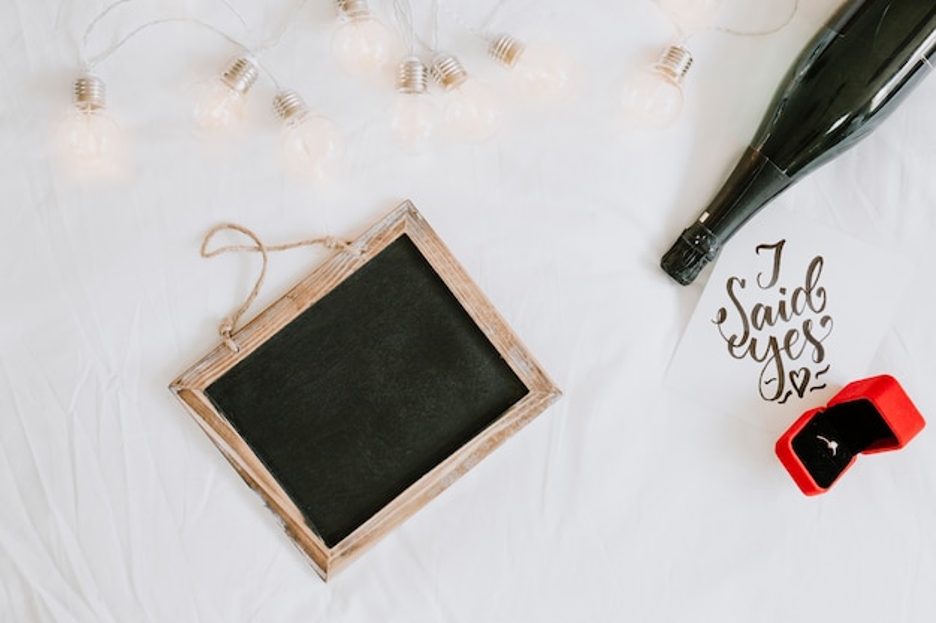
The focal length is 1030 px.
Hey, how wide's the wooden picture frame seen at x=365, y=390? 0.205 meters or so.
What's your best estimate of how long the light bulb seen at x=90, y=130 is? 0.066 meters.
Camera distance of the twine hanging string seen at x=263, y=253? The camera is 0.690 meters from the twine hanging string seen at x=263, y=253.
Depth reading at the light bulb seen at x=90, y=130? The camera is 0.676 meters from the light bulb seen at x=90, y=130.
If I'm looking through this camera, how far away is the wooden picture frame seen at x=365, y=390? Looks like 0.701 meters.
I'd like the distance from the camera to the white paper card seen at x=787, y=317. The depth is 0.713 meters.
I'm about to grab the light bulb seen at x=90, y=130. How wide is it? My estimate is 0.040 meters.
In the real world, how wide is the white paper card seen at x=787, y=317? Just about 0.165 meters.
